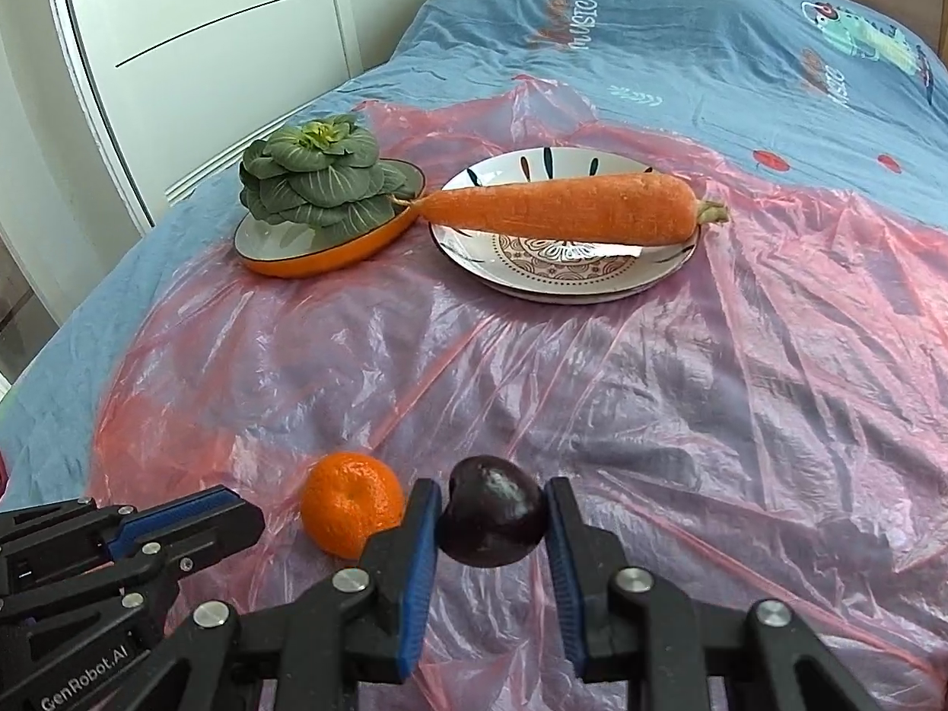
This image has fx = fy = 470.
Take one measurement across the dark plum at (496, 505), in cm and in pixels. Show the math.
True span ≈ 2.9 cm
Opposite edges: (481, 568), (508, 460)
Span in pixels = √((508 − 481)² + (568 − 460)²) = 111 px
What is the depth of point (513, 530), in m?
0.109
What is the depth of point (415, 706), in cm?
14.3
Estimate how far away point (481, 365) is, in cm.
24.4
